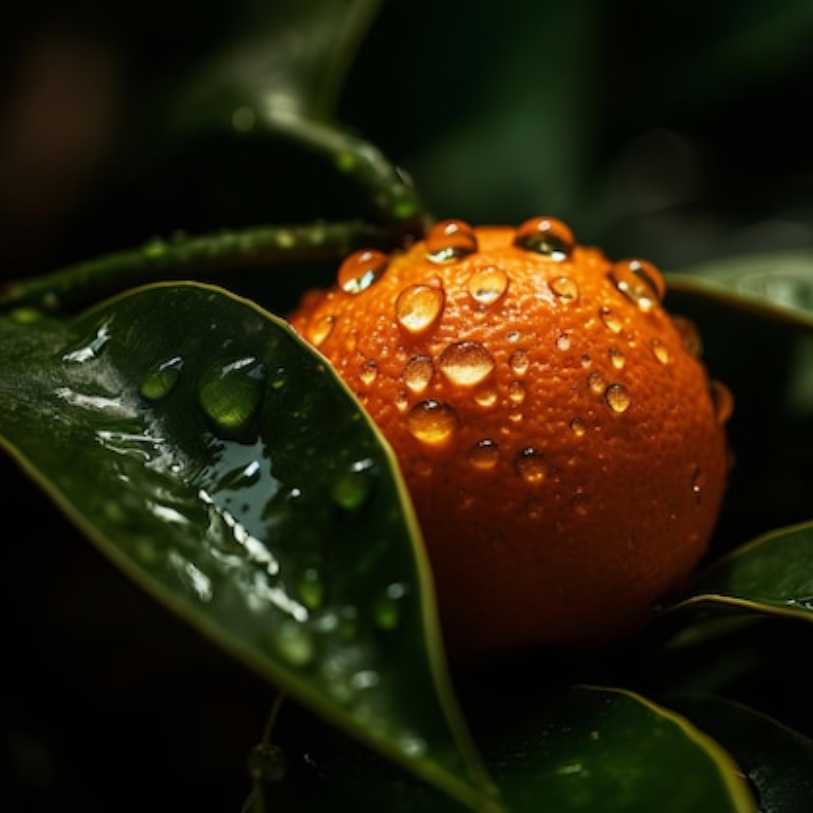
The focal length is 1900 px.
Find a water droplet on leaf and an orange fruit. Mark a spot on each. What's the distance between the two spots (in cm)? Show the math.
Water droplet on leaf: at (232, 396), depth ~ 19.3 cm
Orange fruit: at (531, 425), depth ~ 20.0 cm
Difference across the image ~ 3.1 cm
Depth difference = 20.0 - 19.3 = 0.7 cm
Distance = sqrt(difference across the image**2 + depth difference**2) = sqrt(3.1**2 + 0.7**2) = 3.2 cm
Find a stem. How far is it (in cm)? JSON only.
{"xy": [166, 264], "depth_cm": 23.5}
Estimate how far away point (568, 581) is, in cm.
20.2
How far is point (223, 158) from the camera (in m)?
0.31
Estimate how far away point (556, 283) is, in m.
0.21
